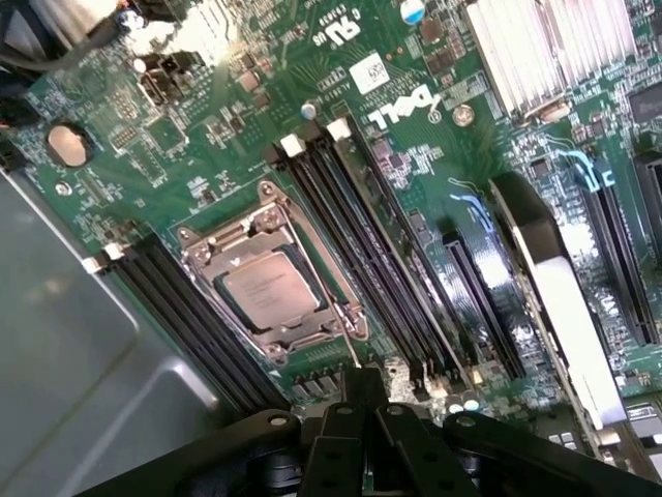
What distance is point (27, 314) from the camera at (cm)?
Roughly 19.6 cm from the viewpoint.
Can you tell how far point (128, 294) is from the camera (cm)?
Depth: 24.8 cm.
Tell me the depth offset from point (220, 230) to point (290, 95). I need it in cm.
About -3.4 cm.
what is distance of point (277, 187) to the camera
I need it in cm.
It's 19.5 cm away.
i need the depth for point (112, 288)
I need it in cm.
That's 24.1 cm.
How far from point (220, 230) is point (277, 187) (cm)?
I get 3.9 cm.
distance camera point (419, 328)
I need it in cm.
Maybe 21.7 cm.
